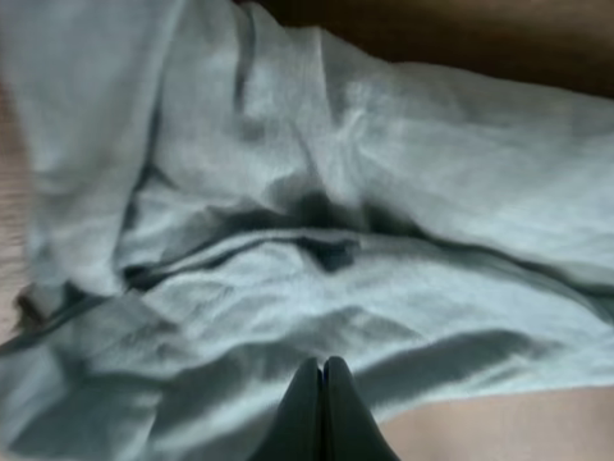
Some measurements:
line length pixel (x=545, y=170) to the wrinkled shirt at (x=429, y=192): 4 cm.
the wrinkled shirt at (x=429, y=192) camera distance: 14 cm.
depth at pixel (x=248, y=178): 13 cm.
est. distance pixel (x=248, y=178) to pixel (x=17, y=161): 7 cm.
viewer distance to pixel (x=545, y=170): 13 cm.
